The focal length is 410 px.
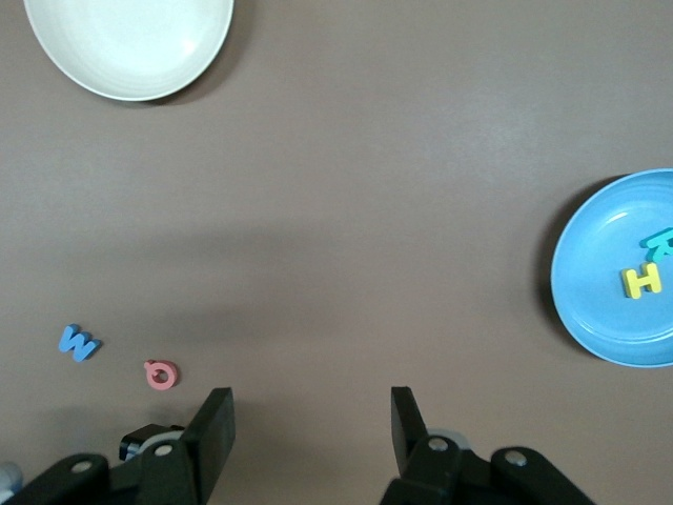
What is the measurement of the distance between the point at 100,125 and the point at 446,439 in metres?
0.453

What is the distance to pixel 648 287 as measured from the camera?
40.9 cm

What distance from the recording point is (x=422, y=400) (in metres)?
0.450

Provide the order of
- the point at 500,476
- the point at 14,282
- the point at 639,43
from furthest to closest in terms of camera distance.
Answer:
the point at 14,282, the point at 639,43, the point at 500,476

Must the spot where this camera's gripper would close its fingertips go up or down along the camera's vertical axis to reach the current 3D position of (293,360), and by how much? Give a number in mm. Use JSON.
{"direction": "down", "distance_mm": 57}

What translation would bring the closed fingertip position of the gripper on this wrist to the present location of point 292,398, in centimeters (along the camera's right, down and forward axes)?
(-4.1, 10.2, 29.4)

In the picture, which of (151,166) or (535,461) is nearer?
(535,461)

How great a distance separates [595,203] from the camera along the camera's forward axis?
39.4cm

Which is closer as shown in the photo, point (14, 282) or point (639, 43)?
point (639, 43)

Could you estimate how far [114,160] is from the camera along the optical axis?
425 millimetres

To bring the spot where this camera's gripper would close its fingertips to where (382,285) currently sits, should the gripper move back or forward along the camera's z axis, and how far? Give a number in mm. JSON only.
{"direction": "forward", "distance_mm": 268}

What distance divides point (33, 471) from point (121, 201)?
0.353 meters

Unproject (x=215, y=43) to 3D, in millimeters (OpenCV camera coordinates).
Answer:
(-117, -199, 381)

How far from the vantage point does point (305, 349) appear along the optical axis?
0.448 metres

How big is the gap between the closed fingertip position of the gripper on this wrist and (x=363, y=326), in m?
0.280

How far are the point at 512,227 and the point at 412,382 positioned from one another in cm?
19.7

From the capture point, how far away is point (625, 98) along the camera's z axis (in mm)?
392

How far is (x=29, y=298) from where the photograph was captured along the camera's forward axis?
453 mm

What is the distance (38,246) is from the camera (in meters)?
0.443

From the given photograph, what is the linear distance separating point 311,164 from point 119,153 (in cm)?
20.3

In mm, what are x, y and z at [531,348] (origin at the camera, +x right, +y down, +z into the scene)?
(207, 101, 435)

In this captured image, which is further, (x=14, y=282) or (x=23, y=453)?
(x=23, y=453)

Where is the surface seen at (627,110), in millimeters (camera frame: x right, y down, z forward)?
(282, -140, 394)

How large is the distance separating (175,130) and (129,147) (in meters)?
0.052

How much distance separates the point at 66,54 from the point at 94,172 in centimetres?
11.4

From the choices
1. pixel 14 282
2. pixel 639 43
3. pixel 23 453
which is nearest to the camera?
pixel 639 43

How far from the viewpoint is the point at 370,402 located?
45.4 centimetres
